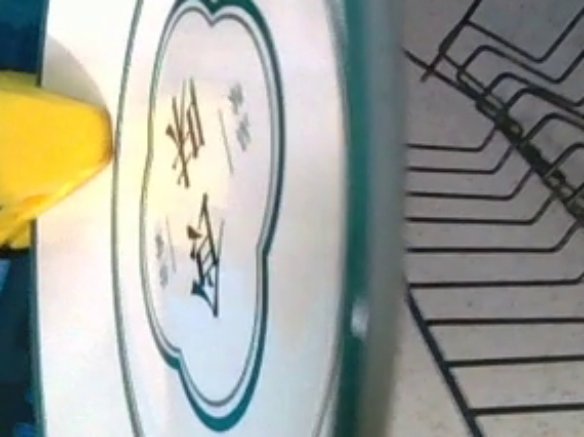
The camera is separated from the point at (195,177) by 6.5 inches.
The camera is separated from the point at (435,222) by 22.2 inches.
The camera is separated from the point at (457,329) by 20.2 inches.
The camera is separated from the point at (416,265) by 22.4 inches.
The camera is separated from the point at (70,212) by 9.0 inches.
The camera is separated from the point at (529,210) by 19.3 inches.
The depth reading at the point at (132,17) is 7.6 inches.
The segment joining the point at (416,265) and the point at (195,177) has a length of 16.5 inches.
